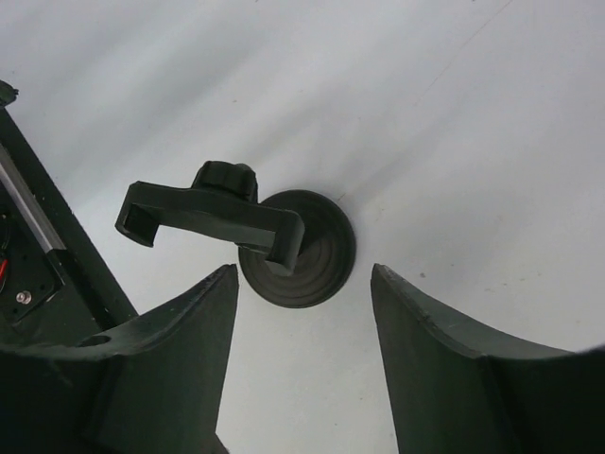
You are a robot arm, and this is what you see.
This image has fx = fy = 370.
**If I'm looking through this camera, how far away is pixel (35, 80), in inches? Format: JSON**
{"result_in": 17.0}

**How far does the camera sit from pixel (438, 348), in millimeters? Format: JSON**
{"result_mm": 73}

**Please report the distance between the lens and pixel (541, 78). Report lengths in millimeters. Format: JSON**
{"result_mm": 342}

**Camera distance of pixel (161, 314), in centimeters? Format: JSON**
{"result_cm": 9.3}

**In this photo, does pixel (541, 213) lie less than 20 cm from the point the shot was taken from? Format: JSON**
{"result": false}

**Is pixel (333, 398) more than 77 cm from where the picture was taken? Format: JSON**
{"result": false}

